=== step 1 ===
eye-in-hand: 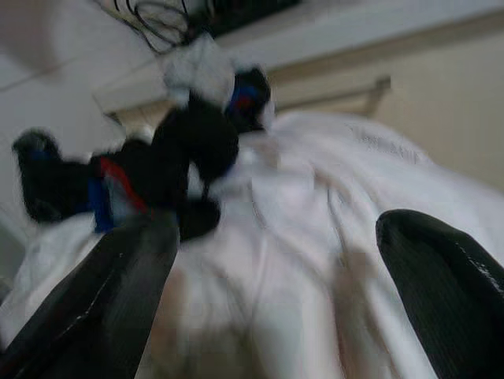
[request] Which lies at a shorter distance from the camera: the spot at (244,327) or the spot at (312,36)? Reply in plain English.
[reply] The spot at (244,327) is nearer the lens.
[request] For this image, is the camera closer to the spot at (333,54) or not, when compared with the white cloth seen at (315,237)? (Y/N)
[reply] N
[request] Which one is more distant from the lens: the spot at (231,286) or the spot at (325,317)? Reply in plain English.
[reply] Looks like the spot at (231,286).
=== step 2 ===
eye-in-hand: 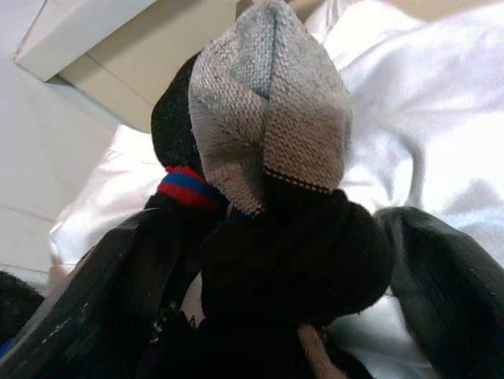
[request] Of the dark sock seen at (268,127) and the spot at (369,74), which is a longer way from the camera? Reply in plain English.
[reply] The spot at (369,74) is the more distant one.
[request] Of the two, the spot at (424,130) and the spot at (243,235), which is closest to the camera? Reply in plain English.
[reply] The spot at (243,235) is nearer.
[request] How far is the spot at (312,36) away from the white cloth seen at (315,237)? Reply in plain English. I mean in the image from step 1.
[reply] Looks like 31.4 cm.
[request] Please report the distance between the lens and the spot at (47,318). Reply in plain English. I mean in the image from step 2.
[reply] Its depth is about 5.7 cm.
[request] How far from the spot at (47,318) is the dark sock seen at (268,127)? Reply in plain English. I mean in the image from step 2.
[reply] roughly 5.5 cm
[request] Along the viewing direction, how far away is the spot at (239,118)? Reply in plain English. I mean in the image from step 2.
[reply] Looks like 7.0 cm.
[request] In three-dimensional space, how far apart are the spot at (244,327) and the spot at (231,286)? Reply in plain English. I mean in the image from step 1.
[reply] It's about 1.9 cm.
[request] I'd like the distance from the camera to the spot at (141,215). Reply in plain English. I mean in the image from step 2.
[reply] Roughly 8.8 cm.
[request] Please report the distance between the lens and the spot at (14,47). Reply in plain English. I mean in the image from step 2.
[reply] The depth is 30.4 cm.
